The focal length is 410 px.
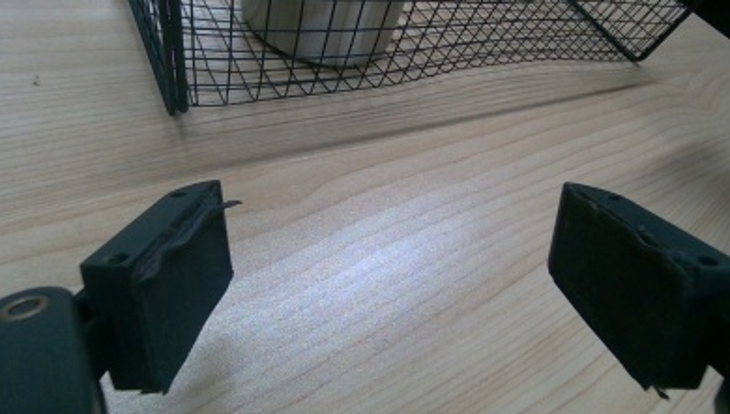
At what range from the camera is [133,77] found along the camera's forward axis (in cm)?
18.0

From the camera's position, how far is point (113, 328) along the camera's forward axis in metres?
0.066

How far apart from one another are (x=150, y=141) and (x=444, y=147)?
5.39 inches

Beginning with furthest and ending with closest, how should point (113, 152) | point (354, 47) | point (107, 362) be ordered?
point (354, 47)
point (113, 152)
point (107, 362)

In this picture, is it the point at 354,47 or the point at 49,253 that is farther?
the point at 354,47

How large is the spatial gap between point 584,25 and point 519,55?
0.380 feet

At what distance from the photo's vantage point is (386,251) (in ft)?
0.543

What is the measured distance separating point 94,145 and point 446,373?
0.158 m

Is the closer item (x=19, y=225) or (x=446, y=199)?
(x=19, y=225)

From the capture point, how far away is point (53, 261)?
12.9 cm

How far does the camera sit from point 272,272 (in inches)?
5.81

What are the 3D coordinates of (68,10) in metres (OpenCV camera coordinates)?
(-0.141, -0.093, 0.192)

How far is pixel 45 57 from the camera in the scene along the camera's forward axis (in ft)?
0.570

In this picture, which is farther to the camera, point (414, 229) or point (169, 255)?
point (414, 229)

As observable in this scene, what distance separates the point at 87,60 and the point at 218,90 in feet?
0.185

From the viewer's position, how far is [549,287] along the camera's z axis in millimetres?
178

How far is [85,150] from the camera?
0.154 m

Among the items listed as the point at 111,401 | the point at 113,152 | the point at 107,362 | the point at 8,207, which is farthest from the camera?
the point at 113,152

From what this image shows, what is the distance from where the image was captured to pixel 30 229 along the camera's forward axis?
13.3 centimetres

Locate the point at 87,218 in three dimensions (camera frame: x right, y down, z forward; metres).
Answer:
(-0.097, 0.004, 0.140)

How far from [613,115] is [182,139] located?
27.4cm

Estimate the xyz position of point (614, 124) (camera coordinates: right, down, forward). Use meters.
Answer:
(0.169, -0.056, 0.273)

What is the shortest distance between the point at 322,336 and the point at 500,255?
3.50 inches
